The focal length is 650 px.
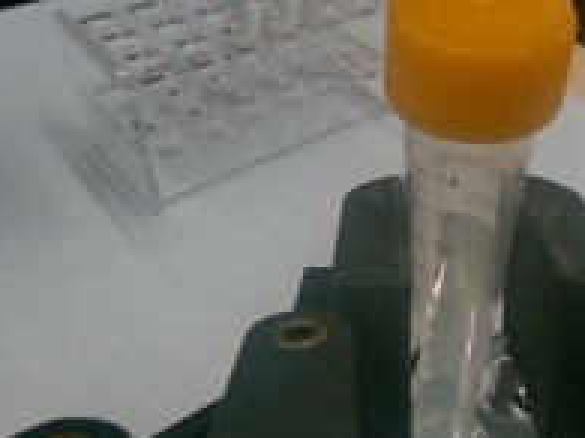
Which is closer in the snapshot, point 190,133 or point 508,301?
point 508,301

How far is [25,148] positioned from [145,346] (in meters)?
0.164

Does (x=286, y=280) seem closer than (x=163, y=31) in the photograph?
Yes

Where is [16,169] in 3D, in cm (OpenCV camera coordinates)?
(-13.9, -2.5, 36.6)

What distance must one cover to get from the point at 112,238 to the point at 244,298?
7.5cm

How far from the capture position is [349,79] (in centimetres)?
38.4

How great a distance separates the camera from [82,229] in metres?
0.327

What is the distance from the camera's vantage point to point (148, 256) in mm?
310

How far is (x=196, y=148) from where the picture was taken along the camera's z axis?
365 millimetres

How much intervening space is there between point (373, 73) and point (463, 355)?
0.973ft

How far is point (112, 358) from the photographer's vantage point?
26.8 cm

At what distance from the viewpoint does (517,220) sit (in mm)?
85

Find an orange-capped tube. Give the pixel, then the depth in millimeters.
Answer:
[466, 202], 77 millimeters

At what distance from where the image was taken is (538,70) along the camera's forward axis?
62mm

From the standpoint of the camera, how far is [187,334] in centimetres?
27.4

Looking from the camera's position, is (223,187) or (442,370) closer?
(442,370)

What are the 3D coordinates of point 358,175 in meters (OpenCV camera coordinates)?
(0.036, -0.023, 0.346)
